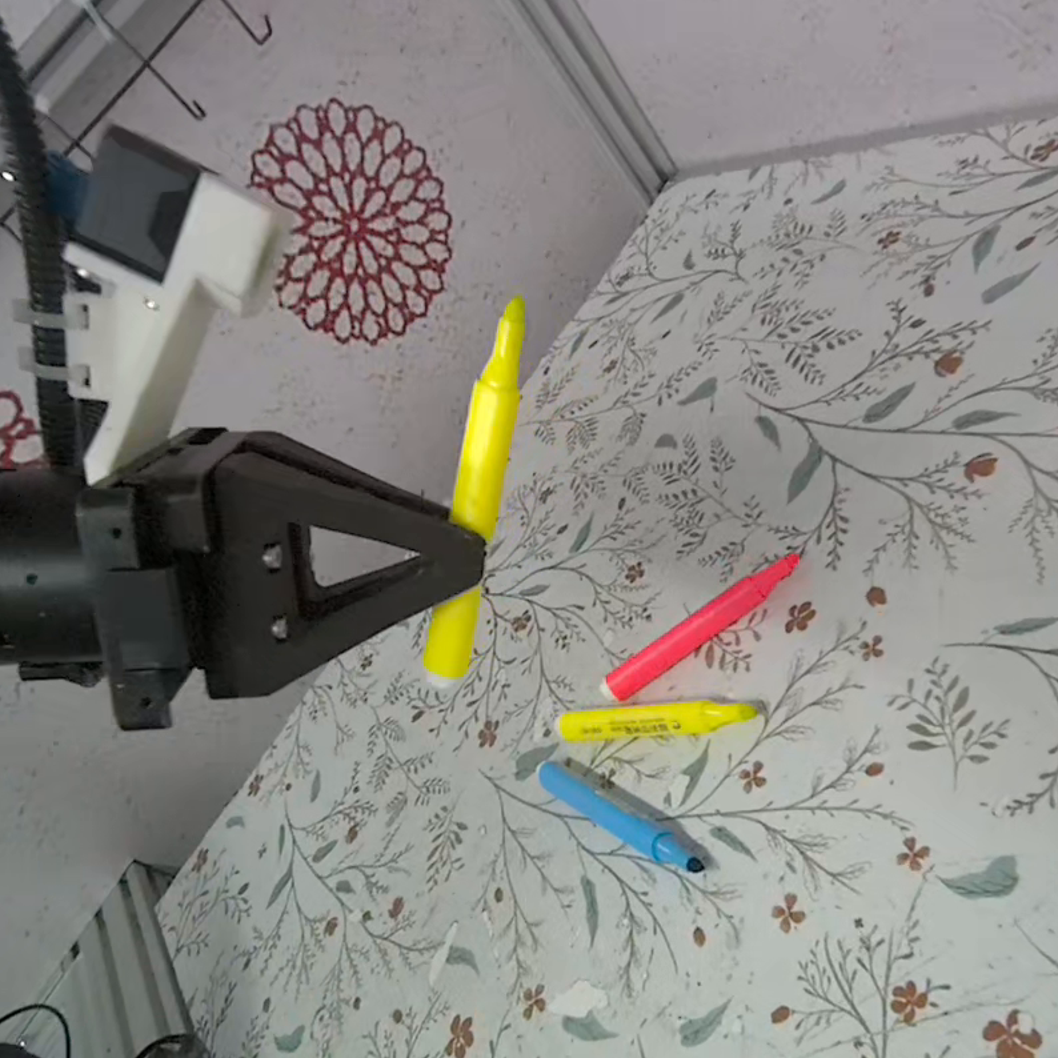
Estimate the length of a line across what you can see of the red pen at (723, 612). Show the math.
Physical size ≈ 11.8 cm
Edges: (611, 692), (800, 559)
Size in pixels = sqrt((800 - 611)^2 + (692 - 559)^2) = 231 px
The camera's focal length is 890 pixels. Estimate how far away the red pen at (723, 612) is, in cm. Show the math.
Depth = focal length * physical size / size in pixels = 890 * 11.8 / 231 = 45.5 cm
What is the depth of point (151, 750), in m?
0.724
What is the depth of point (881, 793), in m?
0.359
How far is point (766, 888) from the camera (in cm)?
36.9
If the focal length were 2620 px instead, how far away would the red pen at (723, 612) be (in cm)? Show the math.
Depth = focal length * physical size / size in pixels = 2620 * 11.8 / 231 = 133.8 cm
